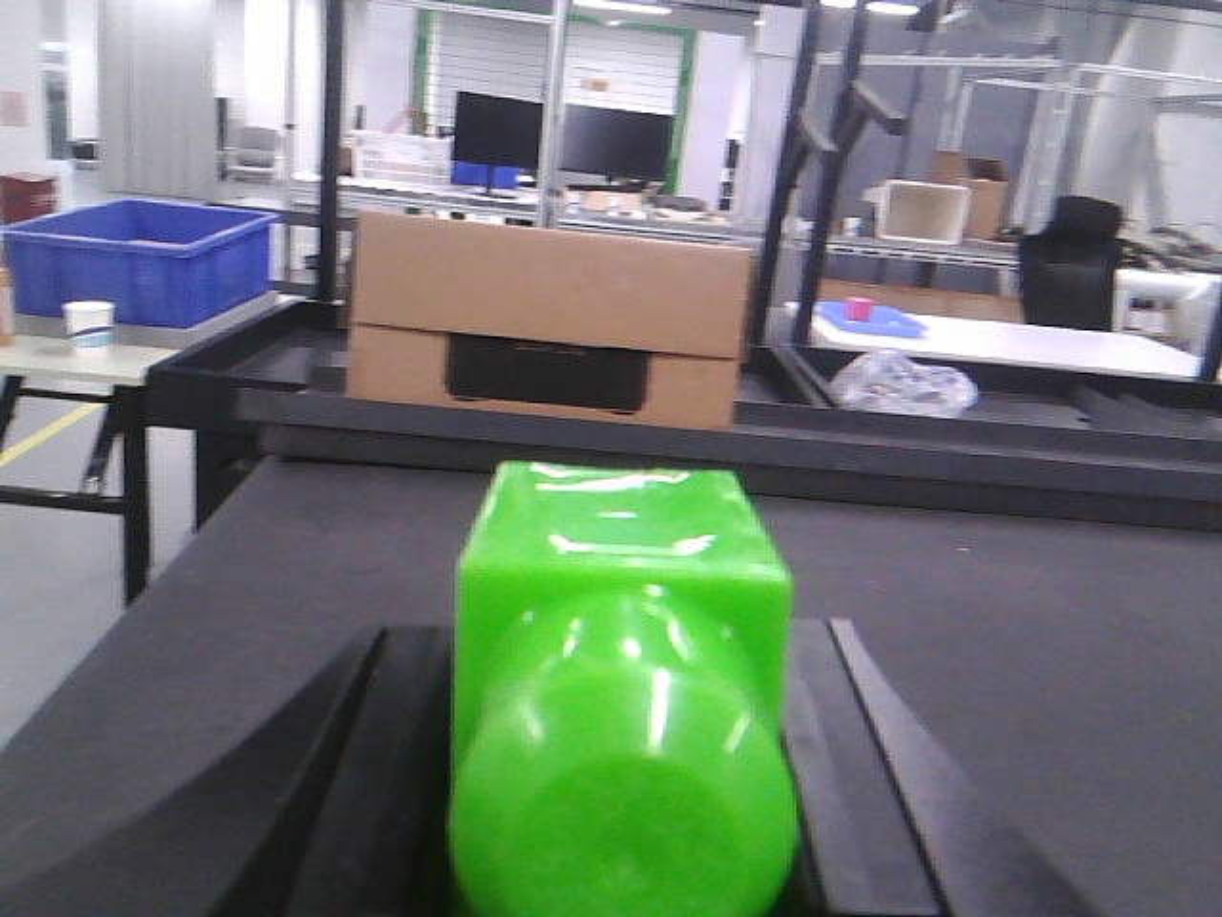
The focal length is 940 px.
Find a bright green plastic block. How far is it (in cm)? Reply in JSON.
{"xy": [623, 564], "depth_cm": 8.9}
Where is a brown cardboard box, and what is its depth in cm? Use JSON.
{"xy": [545, 316], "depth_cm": 105.1}
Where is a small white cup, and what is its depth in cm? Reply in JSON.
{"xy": [88, 319], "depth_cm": 144.1}
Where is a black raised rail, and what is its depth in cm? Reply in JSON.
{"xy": [575, 430], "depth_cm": 106.1}
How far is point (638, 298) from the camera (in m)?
1.05
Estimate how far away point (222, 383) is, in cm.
139.4
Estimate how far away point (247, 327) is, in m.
1.64
